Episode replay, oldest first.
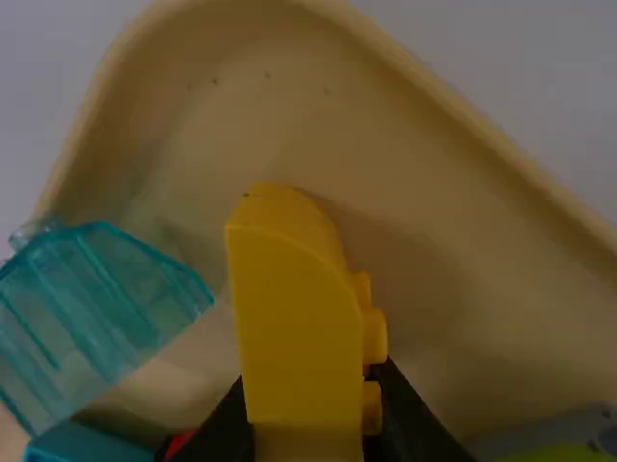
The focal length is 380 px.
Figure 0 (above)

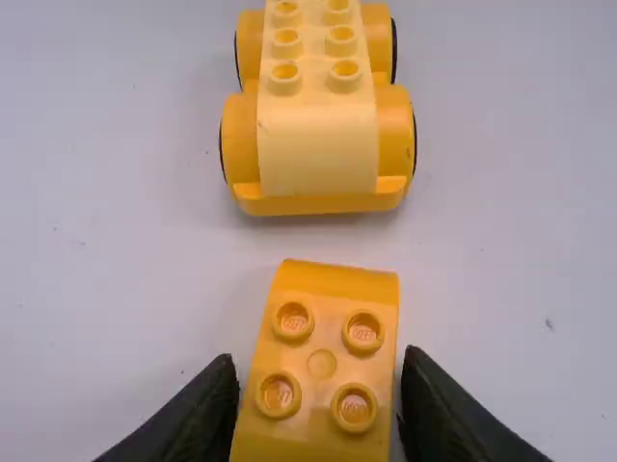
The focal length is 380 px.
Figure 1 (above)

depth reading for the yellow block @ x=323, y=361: 8.2 cm
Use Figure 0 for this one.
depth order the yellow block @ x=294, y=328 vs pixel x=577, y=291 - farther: pixel x=577, y=291
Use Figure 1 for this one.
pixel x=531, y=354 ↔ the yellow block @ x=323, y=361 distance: 6.0 cm
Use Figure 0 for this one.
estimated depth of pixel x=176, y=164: 8.8 cm
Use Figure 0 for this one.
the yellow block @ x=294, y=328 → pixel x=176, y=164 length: 5.0 cm
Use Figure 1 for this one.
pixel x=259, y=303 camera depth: 11.1 cm
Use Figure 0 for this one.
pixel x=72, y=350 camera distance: 7.4 cm
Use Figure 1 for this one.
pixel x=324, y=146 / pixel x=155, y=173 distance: 7.3 cm
